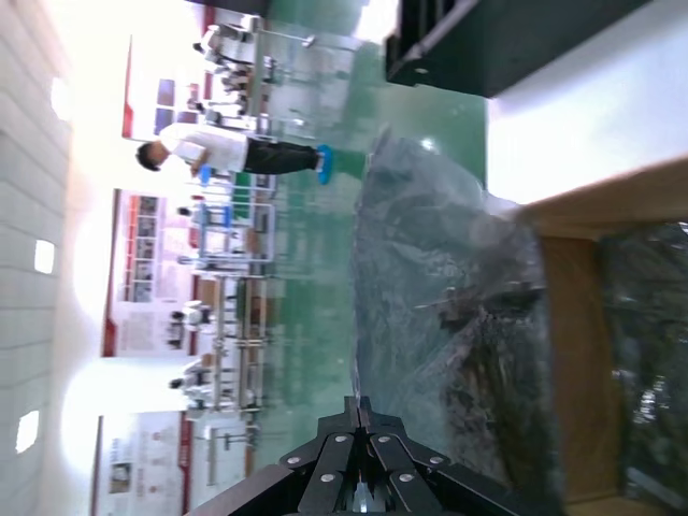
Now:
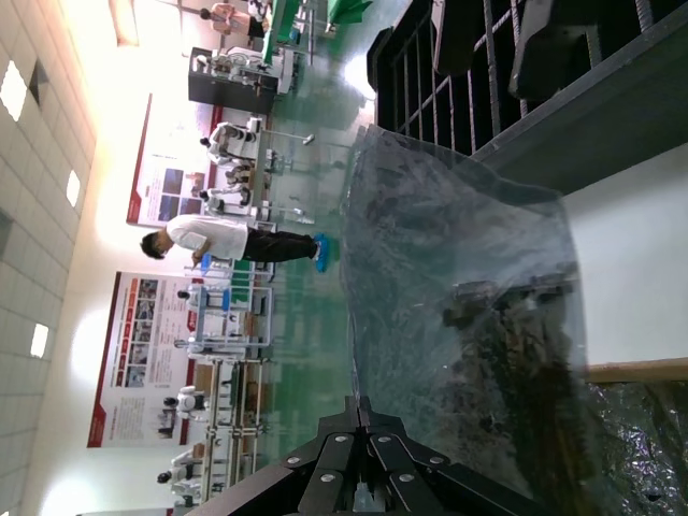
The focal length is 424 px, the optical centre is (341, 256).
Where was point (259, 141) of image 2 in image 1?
[256, 43]
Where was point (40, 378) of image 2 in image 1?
[49, 293]
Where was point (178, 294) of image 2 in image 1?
[179, 210]
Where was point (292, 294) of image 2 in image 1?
[295, 211]
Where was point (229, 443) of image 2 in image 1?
[236, 353]
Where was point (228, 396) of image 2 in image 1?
[233, 310]
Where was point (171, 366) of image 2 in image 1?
[176, 282]
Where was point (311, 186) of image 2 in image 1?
[312, 98]
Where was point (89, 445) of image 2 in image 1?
[103, 355]
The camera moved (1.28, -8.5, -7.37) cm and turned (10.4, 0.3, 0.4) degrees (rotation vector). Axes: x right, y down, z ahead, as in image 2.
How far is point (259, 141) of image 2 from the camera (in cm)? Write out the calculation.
Match in image 1: (256, 43)
Lens distortion: small
Corrected for the turn = (256, 43) rotated by (-10.4, -0.3, -0.4) degrees = (259, 133)
Parallax in y = 133 - 141 = -8 px, too small to triangulate
Estimated depth ≈ 456.9 cm
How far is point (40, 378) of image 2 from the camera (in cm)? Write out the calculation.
Match in image 1: (49, 293)
Lens distortion: small
Corrected for the turn = (49, 293) rotated by (-10.4, -0.3, -0.4) degrees = (36, 375)
Parallax in x = 36 - 40 = -4 px, too small to triangulate
Estimated depth ≈ 549.7 cm
